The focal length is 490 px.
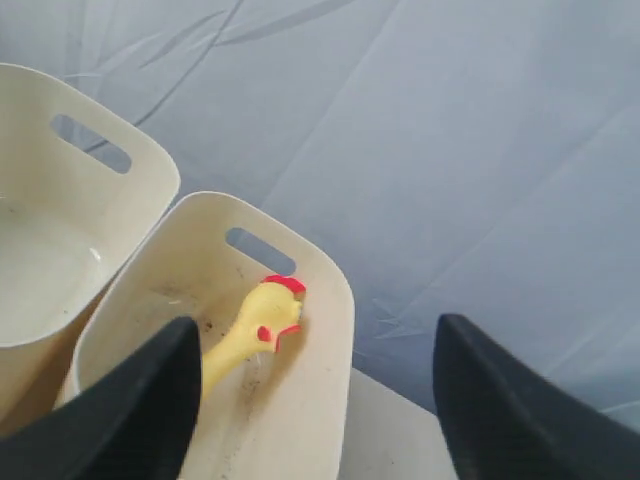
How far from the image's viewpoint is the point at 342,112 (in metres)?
0.55

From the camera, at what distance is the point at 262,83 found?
0.55 meters

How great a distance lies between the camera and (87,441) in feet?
0.23

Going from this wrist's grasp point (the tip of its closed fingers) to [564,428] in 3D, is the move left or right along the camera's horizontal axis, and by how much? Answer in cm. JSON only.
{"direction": "right", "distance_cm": 3.5}

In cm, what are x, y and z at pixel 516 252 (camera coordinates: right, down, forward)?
(24.4, 4.2, 61.0)

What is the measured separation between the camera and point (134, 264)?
1.109 ft

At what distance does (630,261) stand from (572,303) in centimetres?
8.7

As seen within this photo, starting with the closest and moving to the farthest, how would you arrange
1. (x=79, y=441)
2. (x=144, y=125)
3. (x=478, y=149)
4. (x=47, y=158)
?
(x=79, y=441)
(x=47, y=158)
(x=478, y=149)
(x=144, y=125)

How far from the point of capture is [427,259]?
63.9cm

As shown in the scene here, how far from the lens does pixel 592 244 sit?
58.6cm

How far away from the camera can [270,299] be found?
45.1cm

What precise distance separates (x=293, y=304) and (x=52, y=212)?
24.7cm

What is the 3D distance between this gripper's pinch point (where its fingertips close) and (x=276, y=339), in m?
0.33

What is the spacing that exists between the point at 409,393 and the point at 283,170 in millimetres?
425

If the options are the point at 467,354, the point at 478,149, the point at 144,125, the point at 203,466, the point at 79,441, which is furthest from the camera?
the point at 144,125

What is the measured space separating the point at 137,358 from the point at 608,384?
78.5 cm

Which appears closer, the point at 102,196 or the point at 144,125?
the point at 102,196

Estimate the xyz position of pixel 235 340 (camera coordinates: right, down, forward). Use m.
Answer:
(-0.072, 0.106, 0.428)

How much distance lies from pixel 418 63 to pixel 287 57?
137 mm

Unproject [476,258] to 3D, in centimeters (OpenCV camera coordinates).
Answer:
(20.0, 5.1, 62.5)

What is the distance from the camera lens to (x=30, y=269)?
43.7 cm

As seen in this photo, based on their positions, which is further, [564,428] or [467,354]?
[467,354]

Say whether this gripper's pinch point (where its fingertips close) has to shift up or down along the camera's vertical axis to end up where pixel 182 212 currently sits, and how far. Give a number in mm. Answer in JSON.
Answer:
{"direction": "up", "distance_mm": 37}

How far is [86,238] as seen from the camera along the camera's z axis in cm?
48.3

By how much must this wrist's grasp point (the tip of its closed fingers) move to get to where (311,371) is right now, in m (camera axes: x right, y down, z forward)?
(-0.005, 0.098, 0.300)

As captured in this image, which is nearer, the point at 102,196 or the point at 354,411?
the point at 102,196
